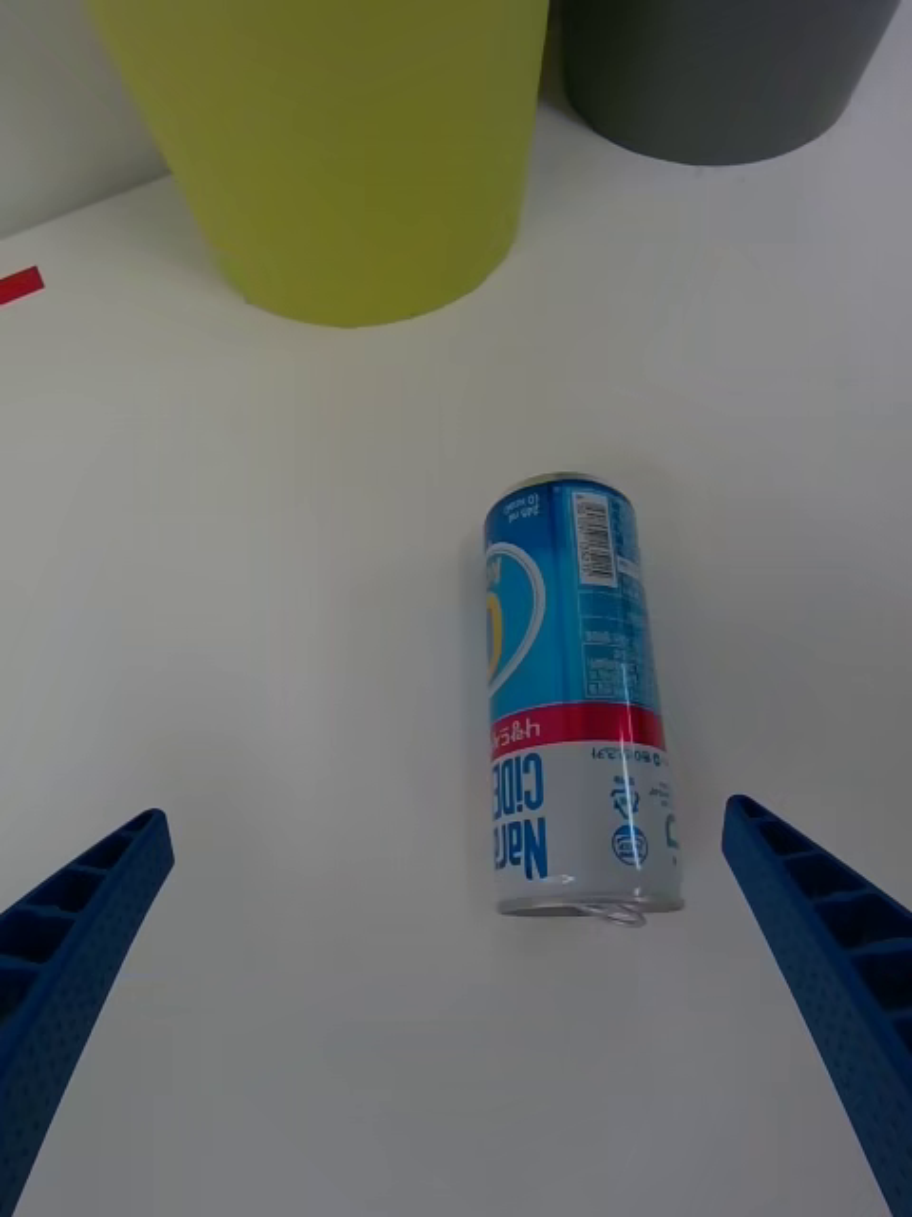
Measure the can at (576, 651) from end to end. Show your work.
Actual span ~ 13.2 cm
Edges: (568, 475), (589, 914)
Span in the image = sqrt((589 - 568)**2 + (914 - 475)**2) = 440 px
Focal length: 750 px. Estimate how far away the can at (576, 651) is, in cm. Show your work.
Distance = focal length * actual span / span in the image = 750 * 13.2 / 440 = 22.5 cm
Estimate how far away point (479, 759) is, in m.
0.252
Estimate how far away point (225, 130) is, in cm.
25.9
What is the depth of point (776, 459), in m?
0.299
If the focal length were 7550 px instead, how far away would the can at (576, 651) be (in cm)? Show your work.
Distance = focal length * actual span / span in the image = 7550 * 13.2 / 440 = 226.5 cm
